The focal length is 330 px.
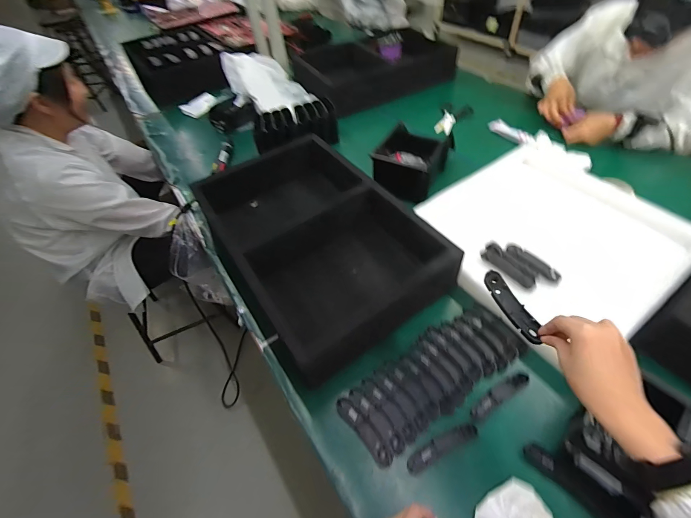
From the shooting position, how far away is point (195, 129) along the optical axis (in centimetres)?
131.0

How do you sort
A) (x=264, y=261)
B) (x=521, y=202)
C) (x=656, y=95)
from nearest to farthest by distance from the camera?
(x=264, y=261)
(x=521, y=202)
(x=656, y=95)

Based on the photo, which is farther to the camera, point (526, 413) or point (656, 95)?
point (656, 95)

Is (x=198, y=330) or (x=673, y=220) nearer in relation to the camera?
(x=673, y=220)

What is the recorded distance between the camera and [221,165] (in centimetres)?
105.1

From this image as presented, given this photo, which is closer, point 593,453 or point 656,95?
point 593,453

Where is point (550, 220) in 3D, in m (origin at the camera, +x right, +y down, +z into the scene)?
(0.501, -0.095, 0.783)

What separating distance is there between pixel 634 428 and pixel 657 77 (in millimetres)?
1159

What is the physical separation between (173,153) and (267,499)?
4.433ft

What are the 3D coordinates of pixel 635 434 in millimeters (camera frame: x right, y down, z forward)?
(272, 164, 301)

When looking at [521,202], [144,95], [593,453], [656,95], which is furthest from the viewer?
[144,95]

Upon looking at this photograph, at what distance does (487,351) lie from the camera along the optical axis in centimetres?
59.8

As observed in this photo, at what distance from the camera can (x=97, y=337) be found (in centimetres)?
166.5

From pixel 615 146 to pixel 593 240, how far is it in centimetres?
53.1

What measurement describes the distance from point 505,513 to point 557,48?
139.6 centimetres

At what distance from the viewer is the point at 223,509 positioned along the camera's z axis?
4.438 ft

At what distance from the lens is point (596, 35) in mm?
1038

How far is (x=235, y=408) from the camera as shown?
138.1cm

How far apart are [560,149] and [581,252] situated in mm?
443

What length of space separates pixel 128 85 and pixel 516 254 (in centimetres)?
176.3

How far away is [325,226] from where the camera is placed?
0.787m

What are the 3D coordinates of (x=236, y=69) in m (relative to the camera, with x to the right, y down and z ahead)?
(-0.444, -0.778, 1.351)

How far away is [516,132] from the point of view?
1.025 m
